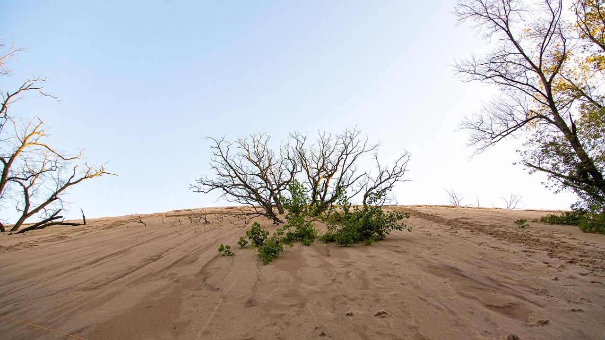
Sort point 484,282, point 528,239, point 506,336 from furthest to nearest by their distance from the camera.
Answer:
point 528,239 > point 484,282 > point 506,336

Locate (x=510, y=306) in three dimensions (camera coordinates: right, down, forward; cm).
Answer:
(233, 153, 304)

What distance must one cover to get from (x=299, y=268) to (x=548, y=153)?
10443mm

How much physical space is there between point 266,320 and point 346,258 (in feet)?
7.97

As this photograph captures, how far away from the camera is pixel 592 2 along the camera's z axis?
10.6 metres

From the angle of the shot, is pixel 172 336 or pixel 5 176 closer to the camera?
pixel 172 336

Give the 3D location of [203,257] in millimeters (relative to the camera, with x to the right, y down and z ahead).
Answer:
(-1924, 1696, 5254)

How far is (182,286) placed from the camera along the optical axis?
3.78 metres

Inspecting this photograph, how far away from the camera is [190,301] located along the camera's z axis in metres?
3.29

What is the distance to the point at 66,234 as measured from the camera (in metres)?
10.2

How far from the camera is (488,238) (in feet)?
21.4

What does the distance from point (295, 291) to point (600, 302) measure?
3.53 m

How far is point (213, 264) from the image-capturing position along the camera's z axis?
4781mm

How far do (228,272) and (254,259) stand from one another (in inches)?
28.3

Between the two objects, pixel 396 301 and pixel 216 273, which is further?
pixel 216 273

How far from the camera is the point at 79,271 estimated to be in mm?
4941

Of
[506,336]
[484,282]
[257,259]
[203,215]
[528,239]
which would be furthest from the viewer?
[203,215]

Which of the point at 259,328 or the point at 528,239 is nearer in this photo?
the point at 259,328

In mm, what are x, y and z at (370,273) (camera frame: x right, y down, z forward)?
(1019, 1541, 4055)

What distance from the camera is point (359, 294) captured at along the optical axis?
3338 mm

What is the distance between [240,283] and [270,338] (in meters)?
1.48

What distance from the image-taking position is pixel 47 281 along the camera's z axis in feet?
14.6

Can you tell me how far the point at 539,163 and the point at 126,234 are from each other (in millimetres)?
14651
